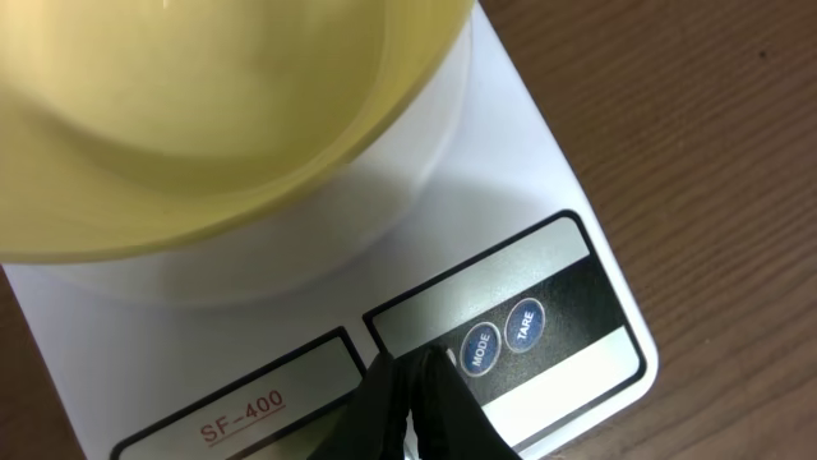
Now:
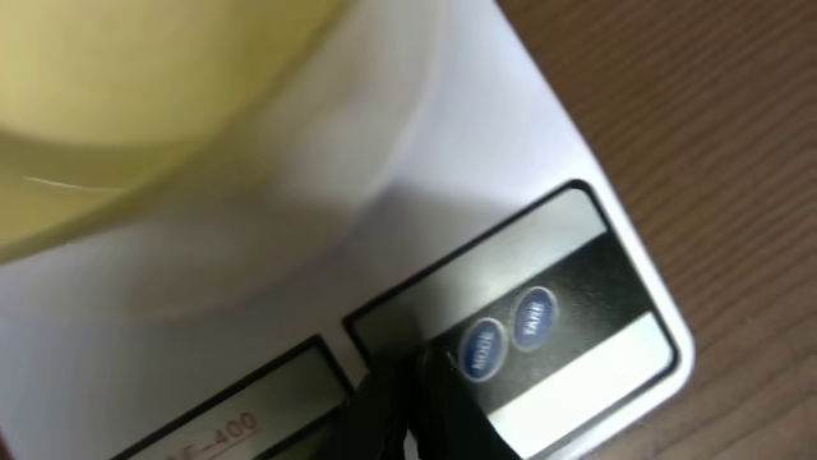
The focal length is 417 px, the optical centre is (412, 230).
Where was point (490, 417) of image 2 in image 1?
[485, 408]
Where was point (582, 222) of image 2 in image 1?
[570, 246]
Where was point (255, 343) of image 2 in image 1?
[287, 330]
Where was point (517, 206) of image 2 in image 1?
[517, 229]
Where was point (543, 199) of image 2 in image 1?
[539, 225]
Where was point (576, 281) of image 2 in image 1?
[562, 296]
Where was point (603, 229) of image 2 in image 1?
[587, 253]
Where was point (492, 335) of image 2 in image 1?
[489, 337]
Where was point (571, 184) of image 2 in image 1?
[563, 213]
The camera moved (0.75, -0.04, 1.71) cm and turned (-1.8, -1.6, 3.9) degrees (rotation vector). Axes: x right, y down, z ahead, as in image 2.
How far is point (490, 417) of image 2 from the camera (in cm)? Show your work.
Match in image 1: (485, 408)
Lens distortion: small
With the camera's turn undone = (485, 408) rotated by (1.8, 1.6, -3.9) degrees = (507, 388)
Disparity in y = 388 - 417 = -29 px
Pixels from centre = 388 - 230 = 158 px
Depth = (focal length * move down - pixels from centre * move ahead) / disparity = (417 * (-0.04) - 158 * 1.71) / (-29) = (-16.68 - 270.18) / (-29) = -286.86 / (-29) = 9.9 cm
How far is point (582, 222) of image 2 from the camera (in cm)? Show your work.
Match in image 1: (570, 246)
Lens distortion: small
With the camera's turn undone = (570, 246) rotated by (1.8, 1.6, -3.9) degrees = (584, 222)
Disparity in x = 584 - 582 = 2 px, too small to triangulate
Depth by eye ~ 9.9 cm
